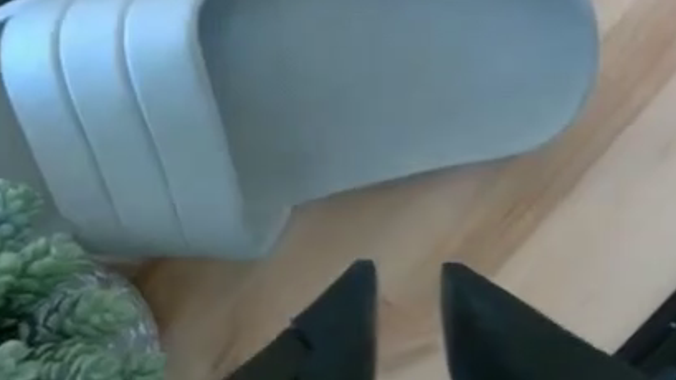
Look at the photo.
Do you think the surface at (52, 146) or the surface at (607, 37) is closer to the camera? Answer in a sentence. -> Of the surface at (52, 146) and the surface at (607, 37), nearest the camera position is the surface at (52, 146).
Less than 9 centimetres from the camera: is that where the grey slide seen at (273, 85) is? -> no
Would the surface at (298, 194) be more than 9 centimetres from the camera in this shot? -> yes
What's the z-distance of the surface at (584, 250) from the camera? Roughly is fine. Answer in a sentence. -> The range from the camera to the surface at (584, 250) is 23 centimetres.
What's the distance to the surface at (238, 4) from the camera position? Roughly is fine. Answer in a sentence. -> The distance between the camera and the surface at (238, 4) comes out to 17 centimetres.
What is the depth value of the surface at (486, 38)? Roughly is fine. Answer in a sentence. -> Measured from the camera, the surface at (486, 38) is 20 centimetres away.
